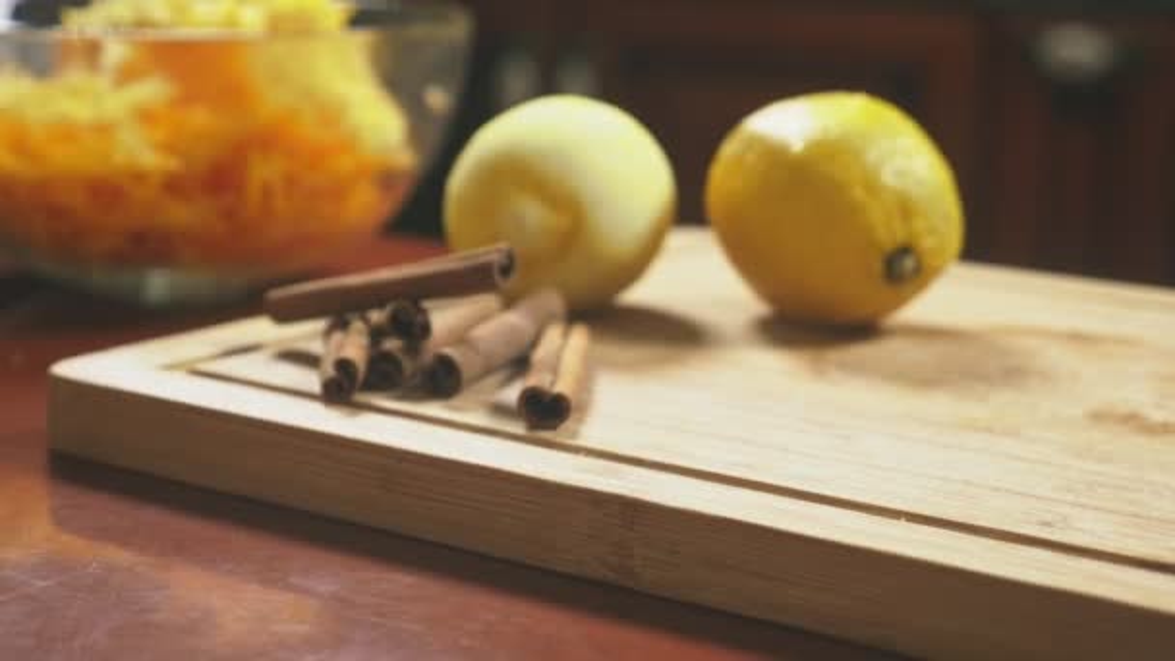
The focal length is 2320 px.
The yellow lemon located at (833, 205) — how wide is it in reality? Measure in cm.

The yellow lemon located at (833, 205): about 6.8 centimeters.

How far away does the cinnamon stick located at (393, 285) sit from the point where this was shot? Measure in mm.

I'd say 633 millimeters.

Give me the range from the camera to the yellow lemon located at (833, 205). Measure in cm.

Roughly 66.7 centimeters from the viewpoint.

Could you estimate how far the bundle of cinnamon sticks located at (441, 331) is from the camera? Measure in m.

About 0.626 meters from the camera.

